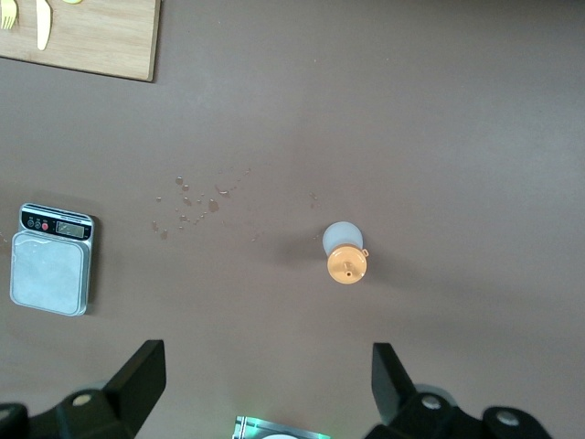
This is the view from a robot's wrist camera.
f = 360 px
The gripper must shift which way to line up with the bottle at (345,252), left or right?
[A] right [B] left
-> A
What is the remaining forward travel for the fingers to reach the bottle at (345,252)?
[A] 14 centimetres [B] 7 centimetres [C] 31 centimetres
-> C
